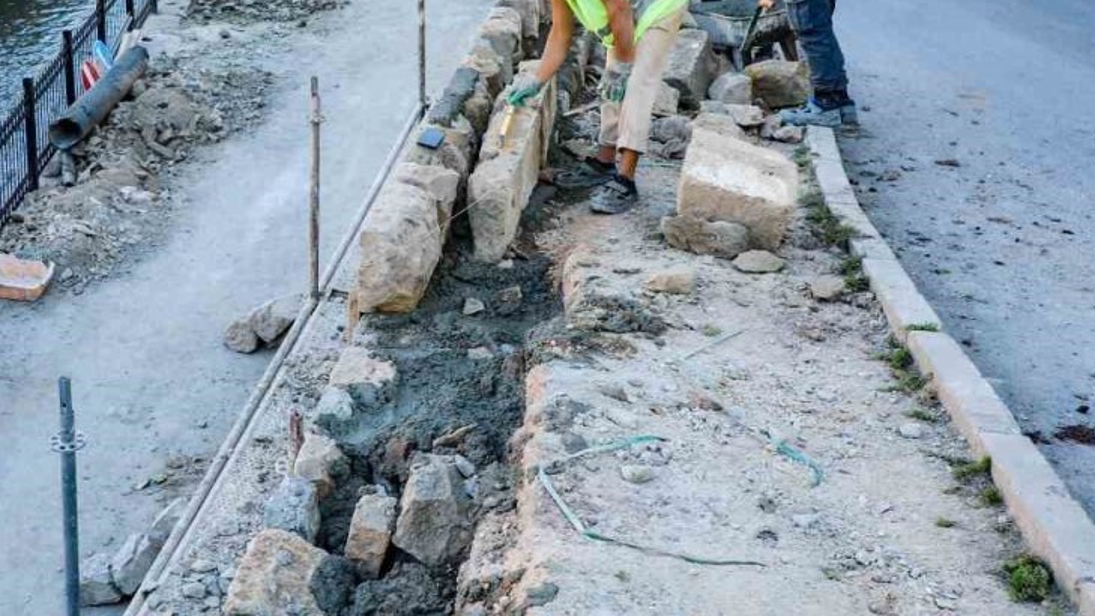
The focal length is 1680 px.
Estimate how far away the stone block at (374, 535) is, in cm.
643.4
